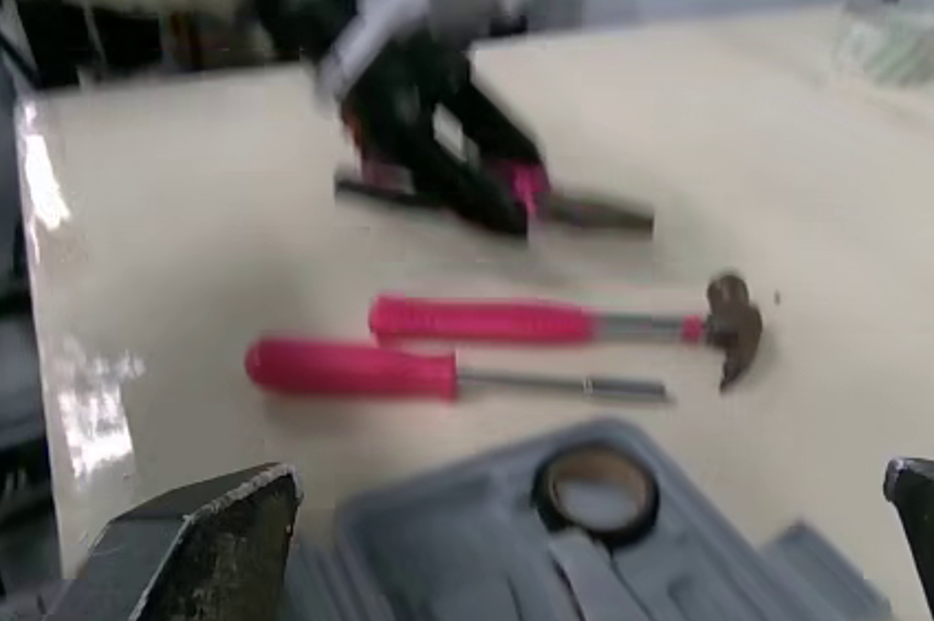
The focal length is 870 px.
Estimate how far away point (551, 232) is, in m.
0.468
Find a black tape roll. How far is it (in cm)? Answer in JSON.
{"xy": [595, 461], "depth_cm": 31.7}
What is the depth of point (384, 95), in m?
0.374
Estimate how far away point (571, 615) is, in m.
0.271
